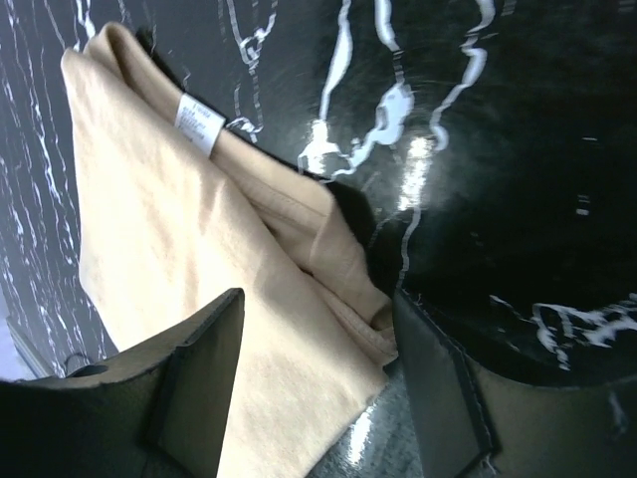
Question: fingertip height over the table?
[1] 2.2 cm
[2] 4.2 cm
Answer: [1]

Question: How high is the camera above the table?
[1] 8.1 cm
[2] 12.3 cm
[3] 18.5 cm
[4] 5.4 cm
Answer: [2]

